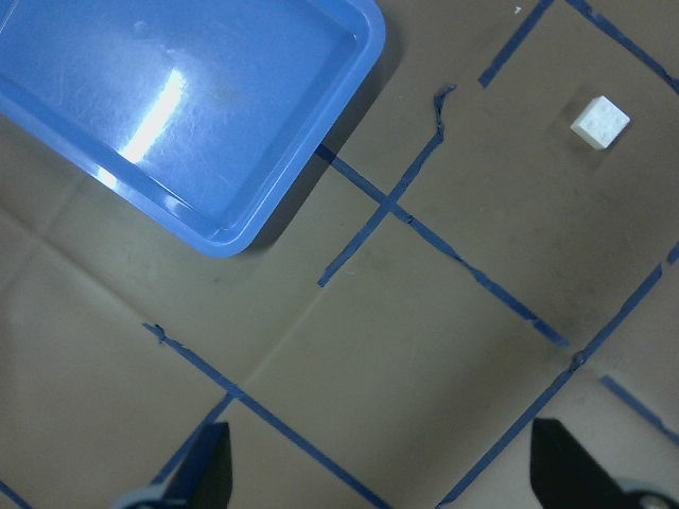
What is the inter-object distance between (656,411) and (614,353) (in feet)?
0.240

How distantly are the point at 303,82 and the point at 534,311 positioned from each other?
305 mm

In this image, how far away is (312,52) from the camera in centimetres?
44.7

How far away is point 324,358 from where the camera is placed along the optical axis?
0.483 m

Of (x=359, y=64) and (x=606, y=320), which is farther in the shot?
(x=606, y=320)

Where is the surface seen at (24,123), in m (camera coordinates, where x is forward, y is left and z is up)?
(0.437, 0.287, 0.114)

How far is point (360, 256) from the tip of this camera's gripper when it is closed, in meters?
0.314

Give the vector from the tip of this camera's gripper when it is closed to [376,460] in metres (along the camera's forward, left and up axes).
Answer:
(0.334, -0.019, -0.151)

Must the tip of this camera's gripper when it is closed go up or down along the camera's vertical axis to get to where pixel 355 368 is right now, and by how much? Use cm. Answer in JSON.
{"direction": "down", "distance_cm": 5.6}

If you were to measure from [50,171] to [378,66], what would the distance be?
12.98 inches

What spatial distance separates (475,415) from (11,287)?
0.481 metres

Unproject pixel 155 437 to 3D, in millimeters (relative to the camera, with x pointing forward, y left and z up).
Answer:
(502, 195, -191)

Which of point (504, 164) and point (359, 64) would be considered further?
point (504, 164)

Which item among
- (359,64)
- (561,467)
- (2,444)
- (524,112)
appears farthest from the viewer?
(2,444)

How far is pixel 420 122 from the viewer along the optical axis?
45.0 cm

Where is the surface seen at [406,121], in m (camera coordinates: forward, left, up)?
(0.450, -0.056, 0.119)

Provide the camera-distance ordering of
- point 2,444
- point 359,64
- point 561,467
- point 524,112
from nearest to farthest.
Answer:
1. point 561,467
2. point 359,64
3. point 524,112
4. point 2,444

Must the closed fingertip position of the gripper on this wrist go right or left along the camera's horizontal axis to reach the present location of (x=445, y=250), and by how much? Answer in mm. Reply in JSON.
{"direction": "right", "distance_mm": 83}

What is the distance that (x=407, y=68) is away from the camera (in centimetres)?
44.4

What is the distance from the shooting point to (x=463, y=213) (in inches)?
18.05

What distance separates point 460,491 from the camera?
1.618 feet

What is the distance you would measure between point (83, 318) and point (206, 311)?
0.126 metres

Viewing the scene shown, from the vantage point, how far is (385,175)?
0.458m

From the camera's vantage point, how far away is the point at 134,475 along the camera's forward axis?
1.668 ft

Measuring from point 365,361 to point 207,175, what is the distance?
0.772 ft

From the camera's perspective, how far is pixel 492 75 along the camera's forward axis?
442 millimetres

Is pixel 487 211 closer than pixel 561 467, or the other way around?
pixel 561 467
